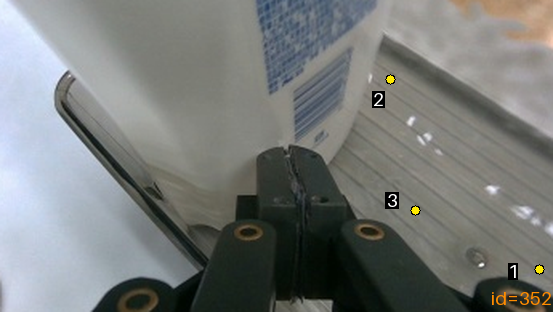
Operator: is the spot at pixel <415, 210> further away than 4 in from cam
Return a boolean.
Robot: True
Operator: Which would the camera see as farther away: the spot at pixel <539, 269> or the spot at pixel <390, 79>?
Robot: Of the spot at pixel <539, 269> and the spot at pixel <390, 79>, the more remote from the camera is the spot at pixel <390, 79>.
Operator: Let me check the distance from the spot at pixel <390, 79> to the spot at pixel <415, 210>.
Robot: Taking depth into account, the spot at pixel <390, 79> and the spot at pixel <415, 210> are 2.8 in apart.
